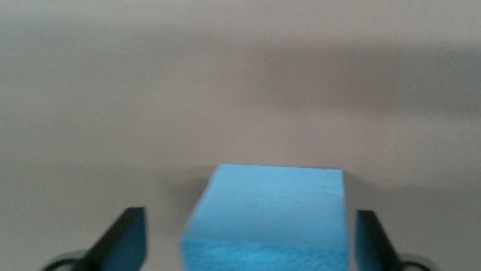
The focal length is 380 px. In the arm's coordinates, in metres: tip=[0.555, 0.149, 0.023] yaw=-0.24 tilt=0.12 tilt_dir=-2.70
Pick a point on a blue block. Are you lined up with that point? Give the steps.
Blue block: at (264, 243)
Spot straight below the gripper: (254, 220)
Offset right in the picture ≈ 0.009 m
Offset up in the picture ≈ 0.011 m (measured parallel to the ground, though from here the point appears below the landing spot)
Picture right, in the arm's axes = (cos(yaw), sin(yaw)) = (cos(-0.24), sin(-0.24)) = (0.971, -0.238)
Picture up, in the arm's axes = (-sin(yaw), cos(yaw)) = (0.238, 0.971)
Move = offset right · picture right + offset up · picture up = 0.009 · (0.971, -0.238) + 0.011 · (0.238, 0.971) = (0.011, 0.009) m
Target = tip + move = (0.555, 0.149) + (0.011, 0.009) = (0.566, 0.158) m
Length of the move = √(0.011² + 0.009²) = 0.014 m
Lined up (within 0.02 m)? 0.014 < 0.02, so yes
